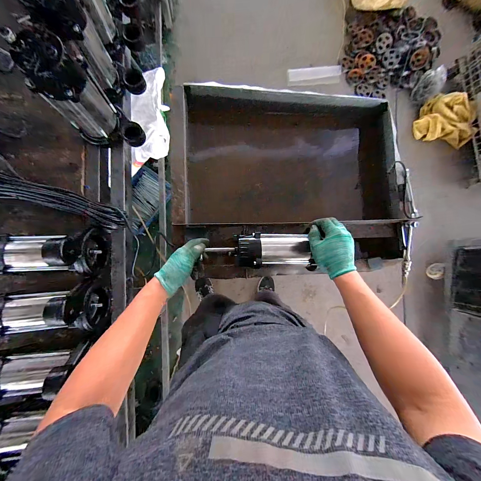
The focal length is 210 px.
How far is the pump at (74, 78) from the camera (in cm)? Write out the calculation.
Edges: (21, 29), (135, 147)
Actual size ≈ 37.0 cm
Apparent size = √((135 − 21)² + (147 − 29)²) = 164 px
Distance = focal length × actual size / apparent size = 210 × 37.0 / 164 = 47.4 cm
